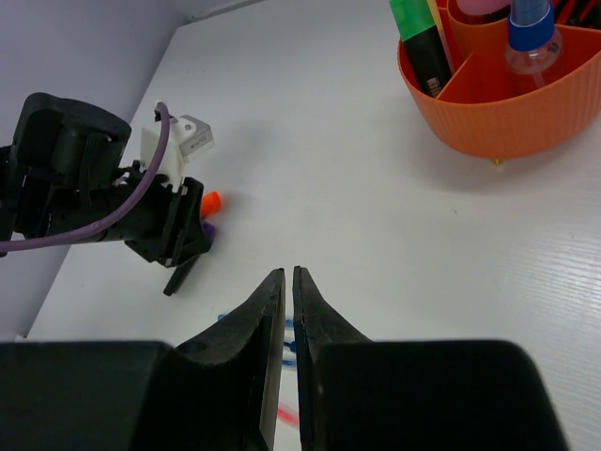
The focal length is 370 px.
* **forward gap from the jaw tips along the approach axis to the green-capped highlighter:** 20.7 cm.
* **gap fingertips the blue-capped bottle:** 20.3 cm.
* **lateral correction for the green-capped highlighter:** Right.
